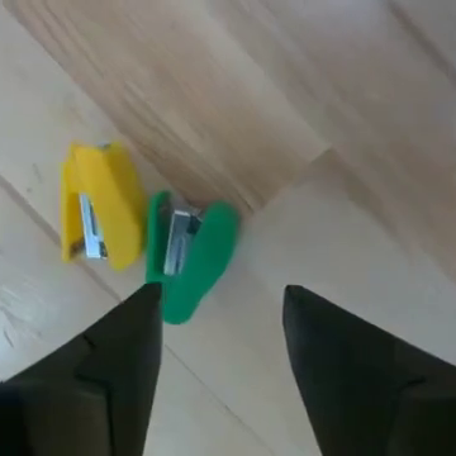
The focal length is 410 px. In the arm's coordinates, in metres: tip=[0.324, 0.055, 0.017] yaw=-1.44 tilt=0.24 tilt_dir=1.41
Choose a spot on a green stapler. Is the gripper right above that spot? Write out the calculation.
Green stapler: pixel (191, 261)
Where the gripper would land: (237, 263)
Gap right in the image ≈ -0.010 m
Gap up in the image ≈ 0.007 m
Image right, in the arm's axes = (cos(yaw), sin(yaw)) = (cos(-1.44), sin(-1.44)) = (0.130, -0.991)
Image up, in the arm's axes = (-sin(yaw), cos(yaw)) = (0.991, 0.130)
Move = gap right · image right + gap up · image up = -0.010 · (0.130, -0.991) + 0.007 · (0.991, 0.130) = (0.006, 0.011) m
Goal = tip + move = (0.324, 0.055) + (0.006, 0.011) = (0.330, 0.066) m
Length of the move = √(0.006² + 0.011²) = 0.013 m
Lined up (within 0.02 m)? 0.013 < 0.02, so yes
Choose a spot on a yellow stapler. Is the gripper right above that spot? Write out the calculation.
Yellow stapler: pixel (94, 204)
Where the gripper would land: (237, 263)
Gap right in the image ≈ -0.036 m
Gap up in the image ≈ 0.023 m
Image right, in the arm's axes = (cos(yaw), sin(yaw)) = (cos(-1.44), sin(-1.44)) = (0.130, -0.991)
Image up, in the arm's axes = (-sin(yaw), cos(yaw)) = (0.991, 0.130)
Move = gap right · image right + gap up · image up = -0.036 · (0.130, -0.991) + 0.023 · (0.991, 0.130) = (0.018, 0.039) m
Goal = tip + move = (0.324, 0.055) + (0.018, 0.039) = (0.342, 0.094) m
Length of the move = √(0.018² + 0.039²) = 0.043 m
Lined up (within 0.02 m)? 0.043 ≥ 0.02, so no
